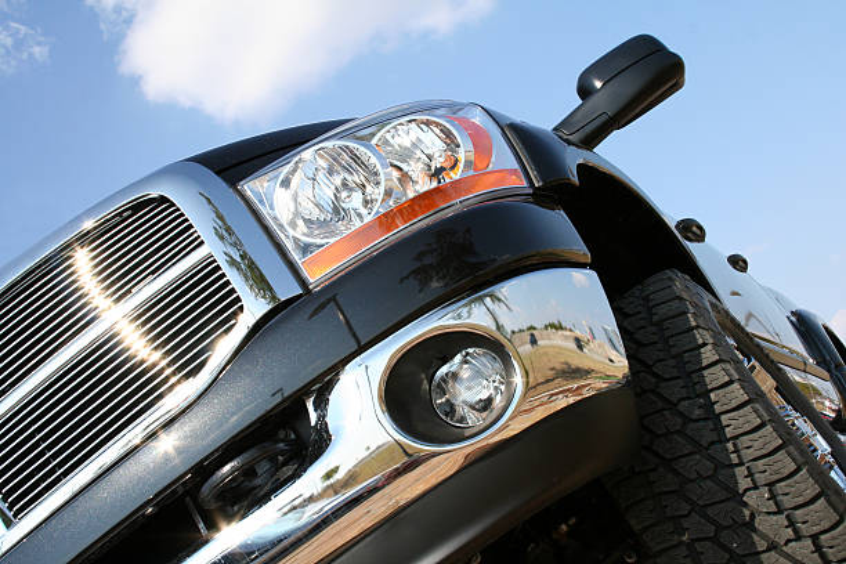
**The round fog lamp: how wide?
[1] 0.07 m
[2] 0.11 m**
[2]

